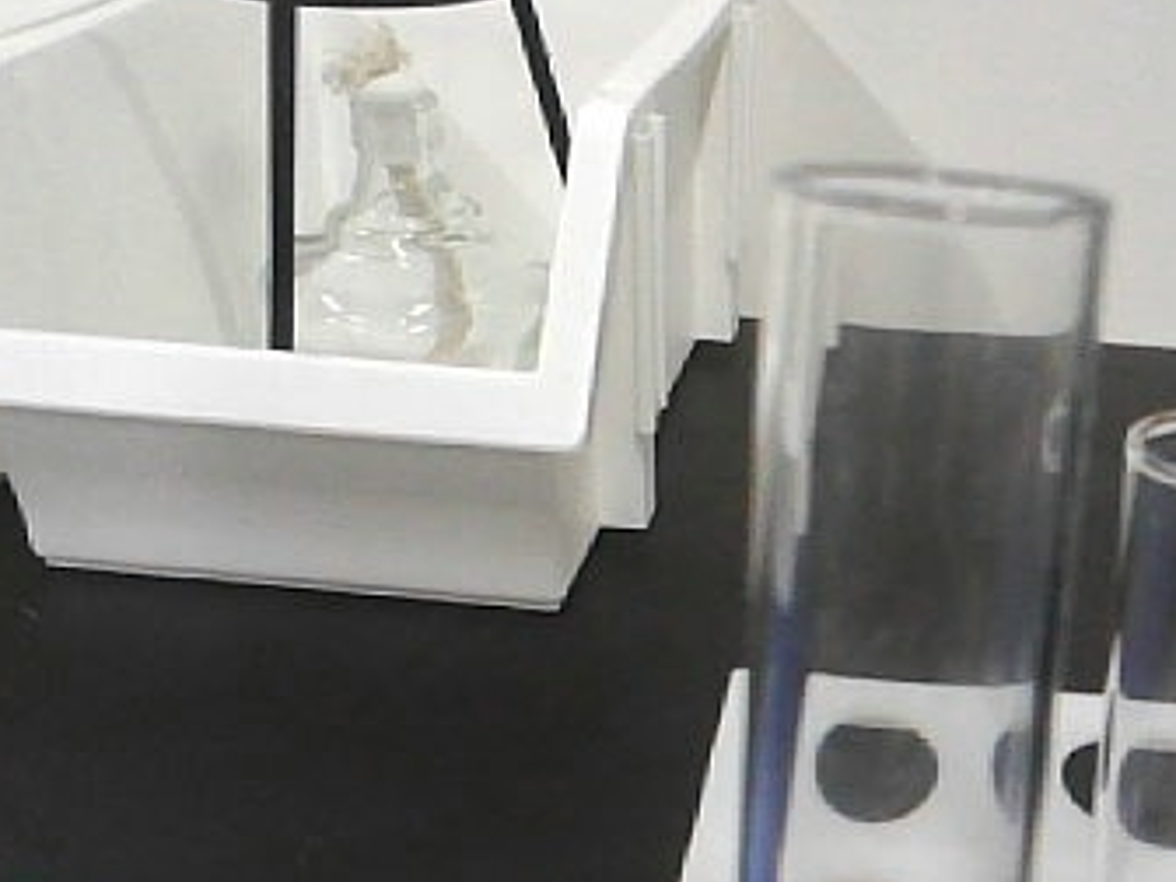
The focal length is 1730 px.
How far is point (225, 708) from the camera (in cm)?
37.5
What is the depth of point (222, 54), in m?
0.494
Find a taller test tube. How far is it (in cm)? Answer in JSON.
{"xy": [929, 344], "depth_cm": 8.8}
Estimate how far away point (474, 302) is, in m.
0.463
